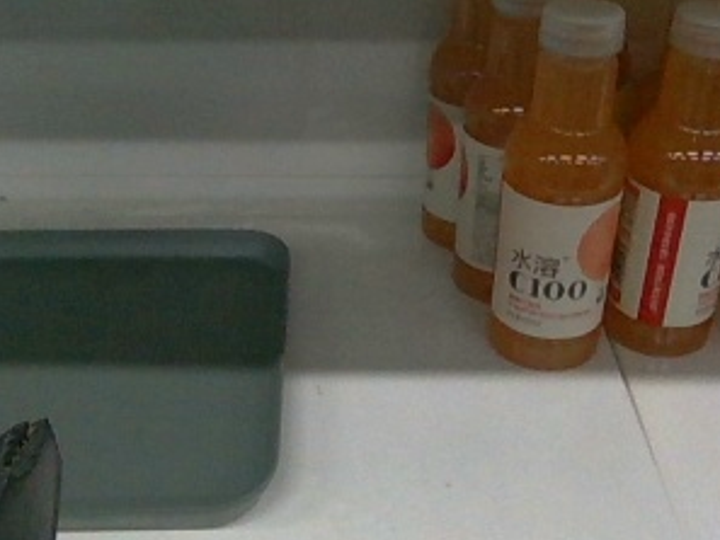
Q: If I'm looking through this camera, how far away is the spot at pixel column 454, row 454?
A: 18.9 in
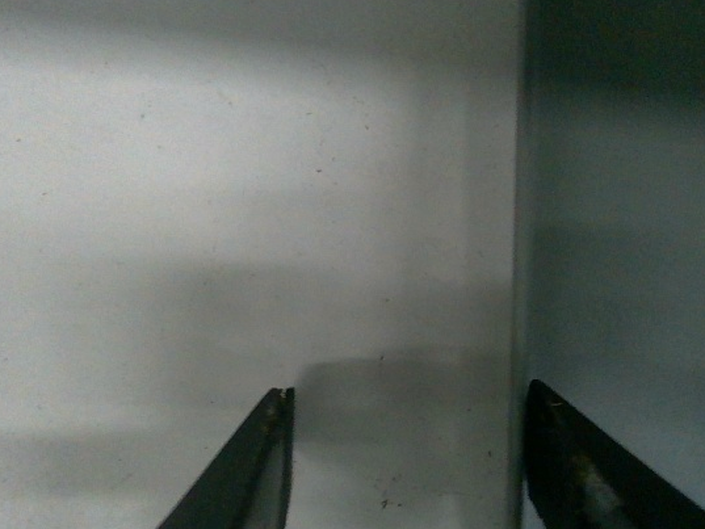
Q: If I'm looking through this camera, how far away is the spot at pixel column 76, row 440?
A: 4.0 in
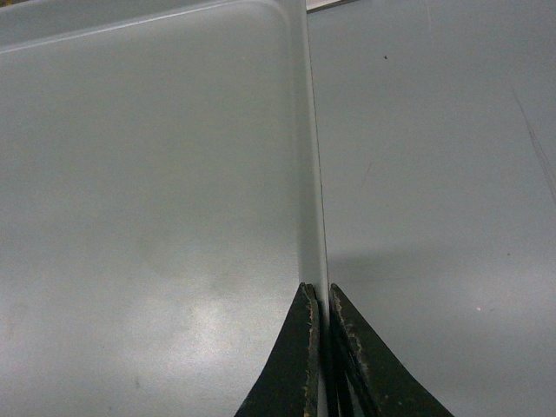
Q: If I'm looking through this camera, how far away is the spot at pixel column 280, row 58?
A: 5.7 in
